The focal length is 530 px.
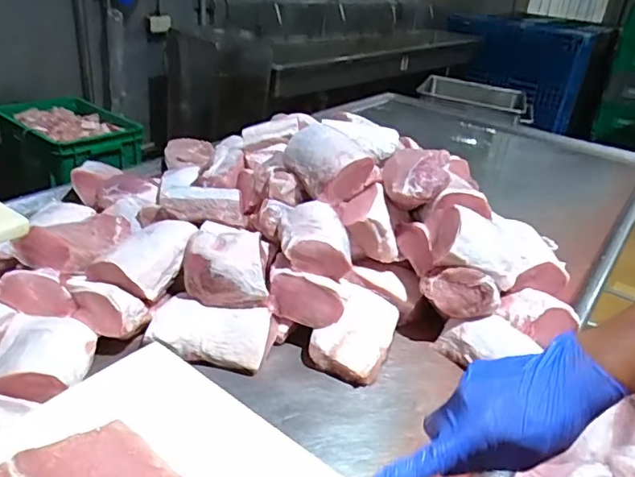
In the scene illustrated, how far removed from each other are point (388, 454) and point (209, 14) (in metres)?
2.374

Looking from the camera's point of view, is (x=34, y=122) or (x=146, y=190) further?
(x=34, y=122)

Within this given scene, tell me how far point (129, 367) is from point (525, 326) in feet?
2.049

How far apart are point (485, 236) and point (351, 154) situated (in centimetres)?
27.1

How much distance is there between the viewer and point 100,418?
51.2cm

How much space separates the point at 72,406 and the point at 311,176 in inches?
22.17

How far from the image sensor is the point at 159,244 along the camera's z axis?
0.913 meters

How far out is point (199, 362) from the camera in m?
0.812

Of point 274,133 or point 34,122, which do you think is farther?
point 34,122

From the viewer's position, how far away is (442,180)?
937 millimetres

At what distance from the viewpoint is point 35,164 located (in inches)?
72.73

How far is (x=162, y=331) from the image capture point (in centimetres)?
82.1

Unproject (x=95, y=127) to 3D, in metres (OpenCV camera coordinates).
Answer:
(-0.847, -0.422, 2.034)

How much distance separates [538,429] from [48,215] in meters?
0.960

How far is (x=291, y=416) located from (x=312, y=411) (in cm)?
3.5

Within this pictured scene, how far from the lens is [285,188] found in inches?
38.80

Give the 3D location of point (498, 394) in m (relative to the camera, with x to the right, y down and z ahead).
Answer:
(0.136, 0.117, 0.400)

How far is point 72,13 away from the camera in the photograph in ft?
7.056

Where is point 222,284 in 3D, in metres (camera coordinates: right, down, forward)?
(-0.149, 0.071, 0.837)

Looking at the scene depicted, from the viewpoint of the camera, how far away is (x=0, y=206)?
858 mm

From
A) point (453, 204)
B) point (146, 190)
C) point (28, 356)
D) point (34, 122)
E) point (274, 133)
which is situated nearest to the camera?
point (28, 356)

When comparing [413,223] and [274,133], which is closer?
[413,223]

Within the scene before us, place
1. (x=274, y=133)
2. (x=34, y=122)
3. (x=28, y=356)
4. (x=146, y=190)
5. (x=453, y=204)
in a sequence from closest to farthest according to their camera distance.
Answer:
(x=28, y=356), (x=453, y=204), (x=146, y=190), (x=274, y=133), (x=34, y=122)
